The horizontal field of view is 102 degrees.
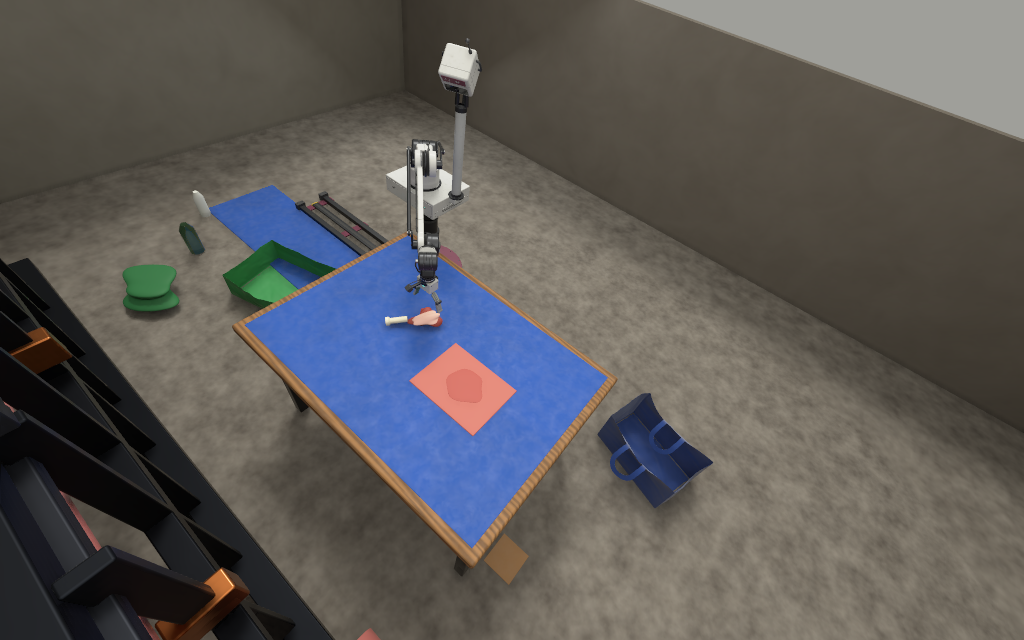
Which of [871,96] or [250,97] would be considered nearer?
[871,96]

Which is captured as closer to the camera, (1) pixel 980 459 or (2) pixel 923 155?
(2) pixel 923 155

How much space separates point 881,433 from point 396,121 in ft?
17.055

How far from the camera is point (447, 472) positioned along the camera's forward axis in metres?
1.523

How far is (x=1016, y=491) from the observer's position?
2767 millimetres

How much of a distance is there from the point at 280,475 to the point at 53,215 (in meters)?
2.779

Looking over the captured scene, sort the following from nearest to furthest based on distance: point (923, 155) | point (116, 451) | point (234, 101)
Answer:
point (116, 451)
point (923, 155)
point (234, 101)

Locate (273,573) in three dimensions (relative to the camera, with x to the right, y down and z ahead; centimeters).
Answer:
(-100.0, 106.3, 175.2)

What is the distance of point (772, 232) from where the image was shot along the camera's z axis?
3.446 metres

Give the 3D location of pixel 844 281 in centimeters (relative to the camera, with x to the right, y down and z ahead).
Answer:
(263.3, -30.5, 330.9)

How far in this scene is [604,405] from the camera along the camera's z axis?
8.876ft

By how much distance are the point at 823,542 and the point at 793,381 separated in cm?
113.6

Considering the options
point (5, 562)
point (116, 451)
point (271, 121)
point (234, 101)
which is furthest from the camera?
point (271, 121)

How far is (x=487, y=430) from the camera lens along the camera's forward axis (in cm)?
165.2

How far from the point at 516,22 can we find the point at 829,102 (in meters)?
2.662

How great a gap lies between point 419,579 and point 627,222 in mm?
3420

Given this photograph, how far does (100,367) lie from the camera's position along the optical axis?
220.4 centimetres

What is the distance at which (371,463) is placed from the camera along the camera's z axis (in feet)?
4.943

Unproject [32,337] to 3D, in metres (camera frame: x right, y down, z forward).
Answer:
(-1.588, 0.058, 1.384)

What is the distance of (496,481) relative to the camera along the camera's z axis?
1530 mm

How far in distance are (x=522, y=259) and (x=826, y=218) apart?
7.639 feet

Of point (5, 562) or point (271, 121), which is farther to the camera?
point (271, 121)

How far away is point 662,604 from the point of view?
2031 mm
